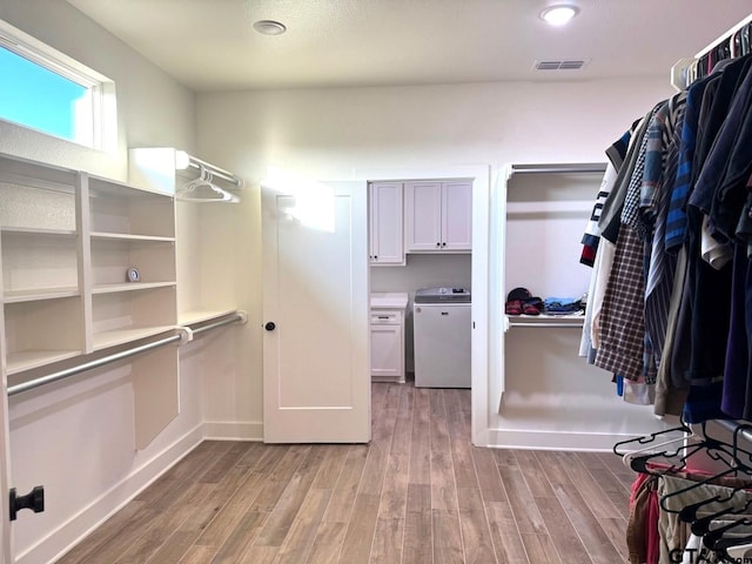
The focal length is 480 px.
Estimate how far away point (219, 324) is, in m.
3.350
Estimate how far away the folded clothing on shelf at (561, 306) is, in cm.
322.3
